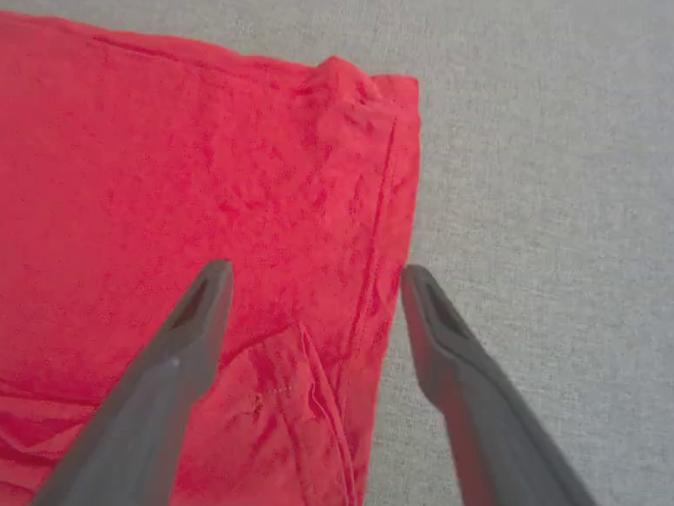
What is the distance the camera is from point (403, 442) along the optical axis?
0.613 feet

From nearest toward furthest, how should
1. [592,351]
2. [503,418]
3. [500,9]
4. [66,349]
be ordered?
[503,418] → [66,349] → [592,351] → [500,9]

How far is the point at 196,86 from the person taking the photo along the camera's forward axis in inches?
8.81

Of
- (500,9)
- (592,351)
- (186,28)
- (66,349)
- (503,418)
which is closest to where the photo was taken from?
(503,418)

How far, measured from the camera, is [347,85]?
0.227m

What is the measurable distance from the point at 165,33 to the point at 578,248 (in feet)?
0.833

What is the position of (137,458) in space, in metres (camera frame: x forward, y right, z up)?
(0.063, -0.030, -0.031)

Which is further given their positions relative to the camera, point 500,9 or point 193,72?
point 500,9

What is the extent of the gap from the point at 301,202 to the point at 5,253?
5.61 inches

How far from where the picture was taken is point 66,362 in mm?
176

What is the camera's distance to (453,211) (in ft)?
0.721

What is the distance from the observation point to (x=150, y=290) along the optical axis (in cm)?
18.8

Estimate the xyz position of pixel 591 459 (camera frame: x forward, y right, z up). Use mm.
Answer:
(193, 108, -88)

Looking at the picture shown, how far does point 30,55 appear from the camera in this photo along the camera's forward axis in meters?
0.220

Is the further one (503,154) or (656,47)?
(656,47)

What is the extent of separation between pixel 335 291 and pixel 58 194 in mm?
143

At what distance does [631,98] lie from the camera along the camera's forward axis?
263 millimetres

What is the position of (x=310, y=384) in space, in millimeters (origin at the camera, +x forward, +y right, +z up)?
(179, -11, -54)

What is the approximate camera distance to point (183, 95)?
0.221 meters

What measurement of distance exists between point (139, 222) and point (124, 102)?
71mm

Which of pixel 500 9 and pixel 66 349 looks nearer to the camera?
pixel 66 349

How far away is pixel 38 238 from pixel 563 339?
9.81 inches

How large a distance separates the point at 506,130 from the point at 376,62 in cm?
8.3
